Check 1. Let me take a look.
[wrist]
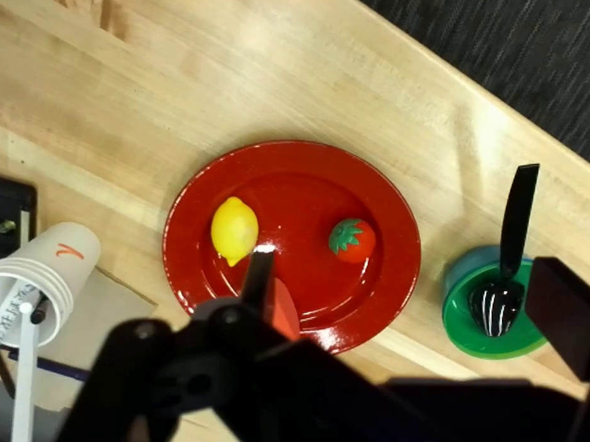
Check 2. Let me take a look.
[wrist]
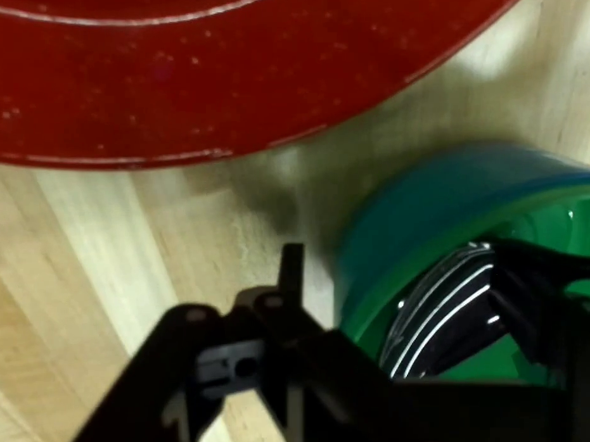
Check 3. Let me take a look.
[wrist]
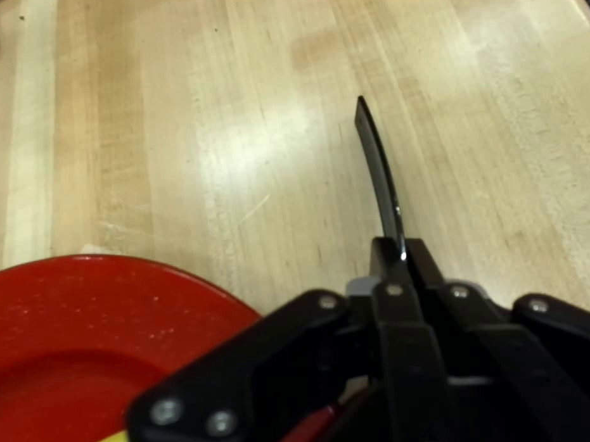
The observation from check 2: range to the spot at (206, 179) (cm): 15.4
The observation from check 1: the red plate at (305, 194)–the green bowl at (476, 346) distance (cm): 24.6
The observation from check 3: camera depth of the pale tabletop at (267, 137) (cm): 21.6
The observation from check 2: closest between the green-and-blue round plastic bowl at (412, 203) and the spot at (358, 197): green-and-blue round plastic bowl at (412, 203)
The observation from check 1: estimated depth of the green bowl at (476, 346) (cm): 48.8
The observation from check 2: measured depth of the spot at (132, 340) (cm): 19.1
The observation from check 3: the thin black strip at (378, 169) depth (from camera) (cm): 18.0
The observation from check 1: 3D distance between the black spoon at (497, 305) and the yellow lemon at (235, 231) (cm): 27.2
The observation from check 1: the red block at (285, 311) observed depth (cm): 47.1
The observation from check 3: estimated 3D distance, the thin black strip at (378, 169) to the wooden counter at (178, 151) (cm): 10.1
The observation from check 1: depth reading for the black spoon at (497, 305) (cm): 46.1
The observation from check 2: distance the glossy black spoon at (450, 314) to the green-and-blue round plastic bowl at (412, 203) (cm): 4.4
